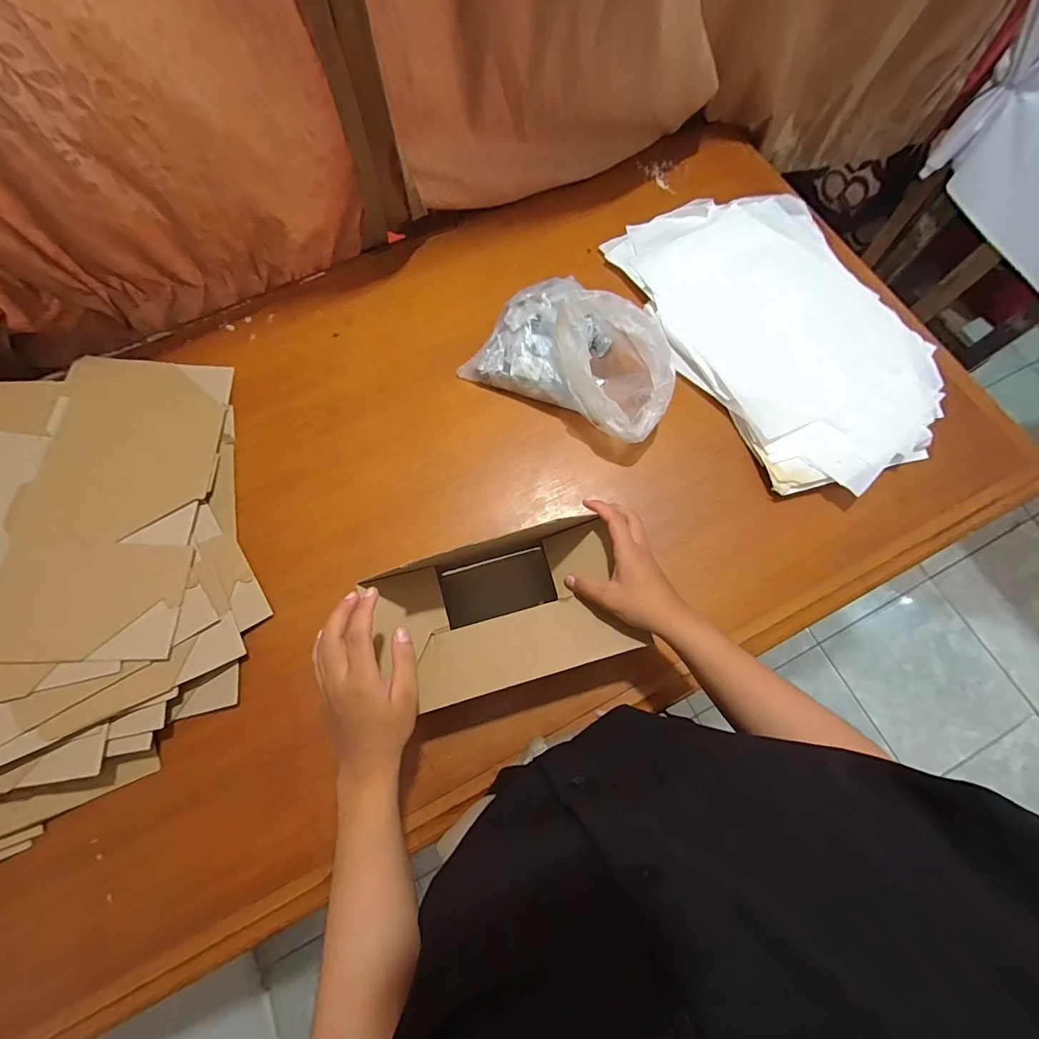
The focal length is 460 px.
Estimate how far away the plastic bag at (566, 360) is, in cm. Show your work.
Edge pixels: (497, 320), (673, 389)
Actual span ≈ 24.5 cm
Span in pixels = √((673 - 497)² + (389 - 320)²) = 189 px
Depth = focal length × actual span / span in pixels = 460 × 24.5 / 189 = 59.6 cm
